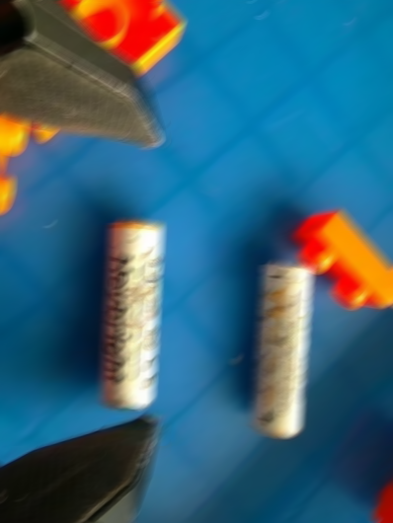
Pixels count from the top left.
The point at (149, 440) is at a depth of 3.4in.
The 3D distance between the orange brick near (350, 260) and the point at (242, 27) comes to 3.1in.
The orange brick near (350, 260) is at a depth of 4.3in.
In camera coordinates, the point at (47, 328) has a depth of 4.0in.
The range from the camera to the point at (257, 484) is 4.7in.
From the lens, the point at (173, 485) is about 4.4in away.
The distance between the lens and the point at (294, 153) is 4.8in.
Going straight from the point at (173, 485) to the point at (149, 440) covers 1.4in.
